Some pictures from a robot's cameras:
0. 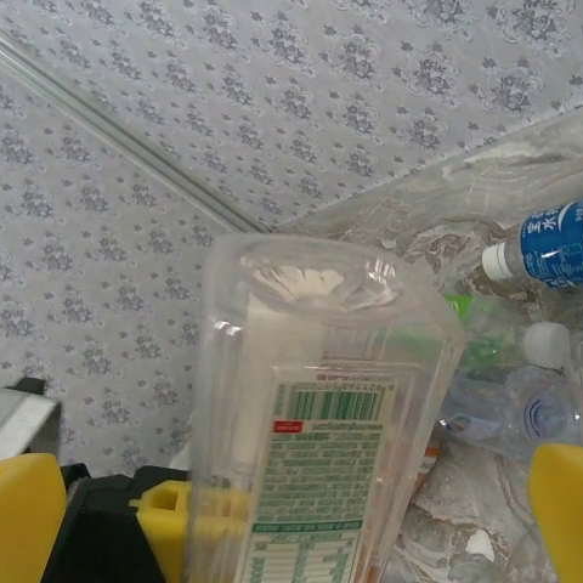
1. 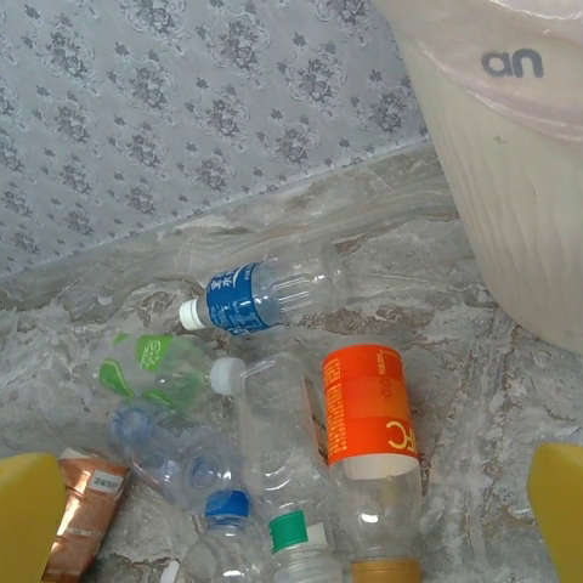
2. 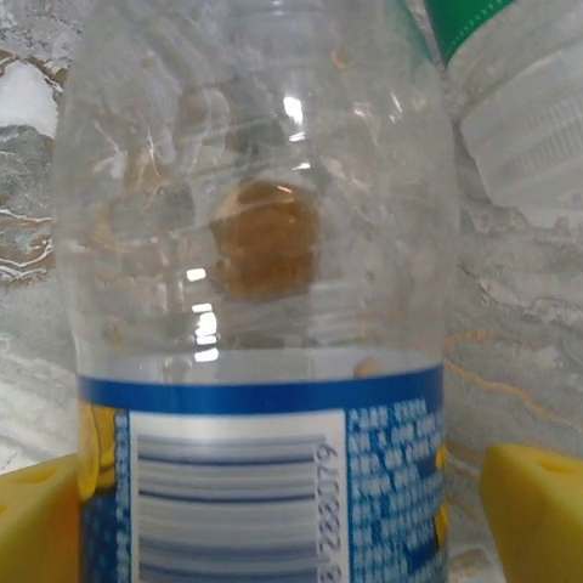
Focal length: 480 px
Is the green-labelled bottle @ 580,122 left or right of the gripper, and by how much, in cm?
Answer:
Right 4.4 cm.
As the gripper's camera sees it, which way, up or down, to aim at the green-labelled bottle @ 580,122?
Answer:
Up.
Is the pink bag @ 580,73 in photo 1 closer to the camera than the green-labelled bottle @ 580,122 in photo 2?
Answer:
No.
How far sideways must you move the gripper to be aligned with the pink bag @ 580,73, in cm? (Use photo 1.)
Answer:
Right 9.1 cm.
